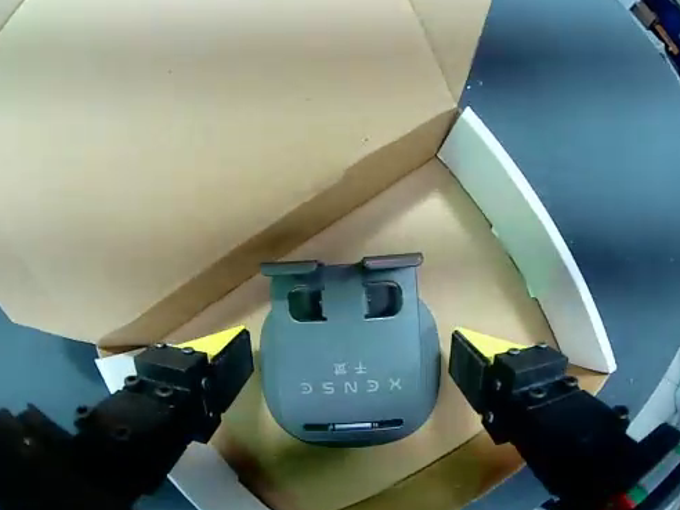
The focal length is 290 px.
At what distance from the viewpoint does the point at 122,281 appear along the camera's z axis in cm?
8.4

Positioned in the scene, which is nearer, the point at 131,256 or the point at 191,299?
the point at 131,256

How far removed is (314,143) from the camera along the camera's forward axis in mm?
84

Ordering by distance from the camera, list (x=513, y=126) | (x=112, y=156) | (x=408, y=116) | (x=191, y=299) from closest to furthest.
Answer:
(x=112, y=156)
(x=408, y=116)
(x=191, y=299)
(x=513, y=126)

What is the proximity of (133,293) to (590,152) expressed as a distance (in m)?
0.256

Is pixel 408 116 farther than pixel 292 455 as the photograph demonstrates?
No

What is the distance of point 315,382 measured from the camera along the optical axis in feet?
0.319

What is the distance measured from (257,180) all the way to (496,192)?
9.2cm

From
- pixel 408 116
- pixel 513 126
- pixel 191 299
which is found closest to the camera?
pixel 408 116

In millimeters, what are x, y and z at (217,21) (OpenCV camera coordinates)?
(-36, -65, 57)

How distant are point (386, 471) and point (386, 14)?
0.194 meters

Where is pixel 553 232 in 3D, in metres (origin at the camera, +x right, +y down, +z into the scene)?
(0.079, -0.006, 0.087)

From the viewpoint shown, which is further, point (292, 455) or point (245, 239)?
point (292, 455)

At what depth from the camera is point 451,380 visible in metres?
0.120

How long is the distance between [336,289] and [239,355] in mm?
43

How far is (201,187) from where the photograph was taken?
0.080 meters

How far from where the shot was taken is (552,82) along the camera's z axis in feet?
0.439

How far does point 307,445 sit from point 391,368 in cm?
6.7

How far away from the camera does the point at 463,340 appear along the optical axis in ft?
0.302

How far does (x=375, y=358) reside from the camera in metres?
0.098

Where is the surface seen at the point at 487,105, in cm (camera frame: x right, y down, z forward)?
(8.3, -8.3, 13.4)

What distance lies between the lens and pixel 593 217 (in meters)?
0.125

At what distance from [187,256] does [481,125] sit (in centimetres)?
11.6
